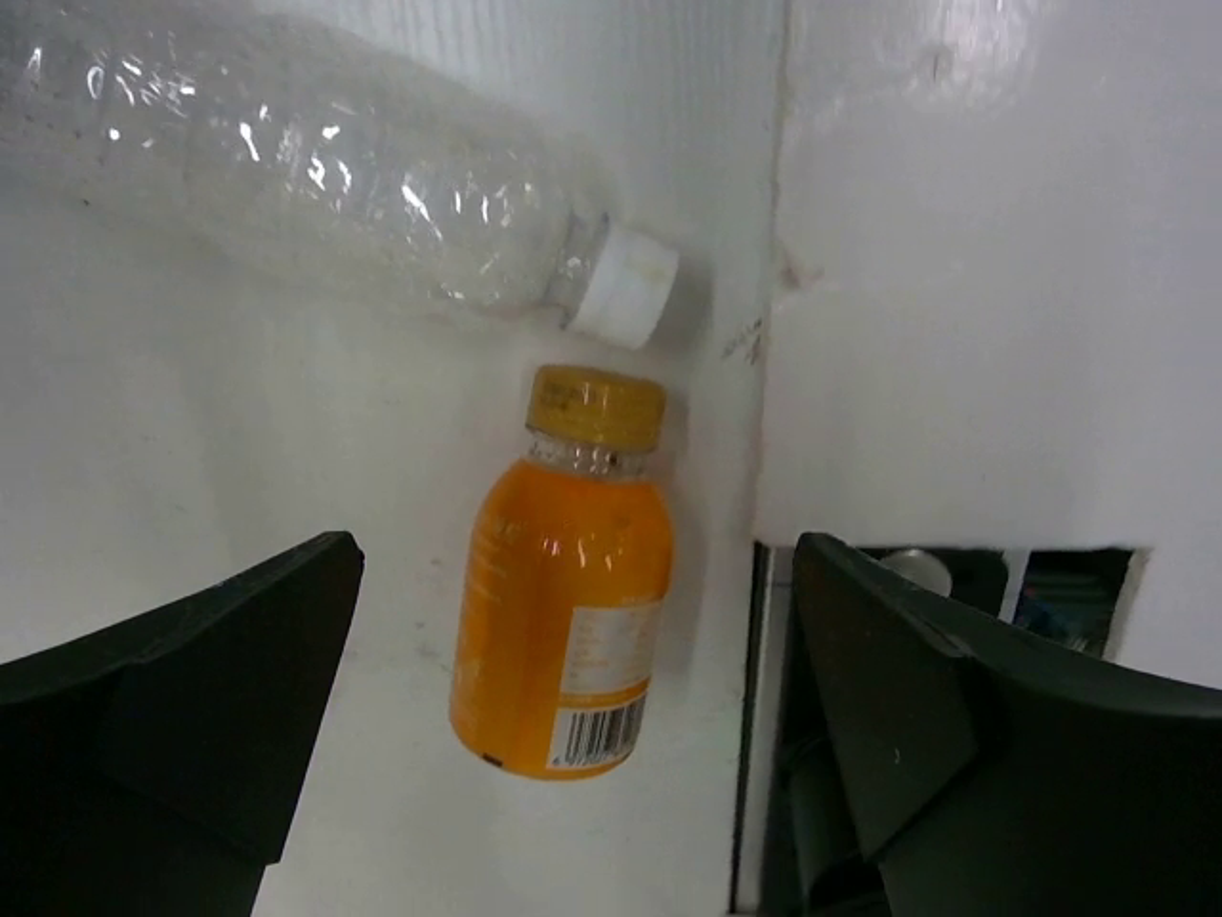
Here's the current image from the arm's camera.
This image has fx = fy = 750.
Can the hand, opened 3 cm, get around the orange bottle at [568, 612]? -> no
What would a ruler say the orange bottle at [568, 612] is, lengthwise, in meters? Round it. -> 0.12 m
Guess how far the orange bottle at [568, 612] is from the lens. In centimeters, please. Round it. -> 20 cm
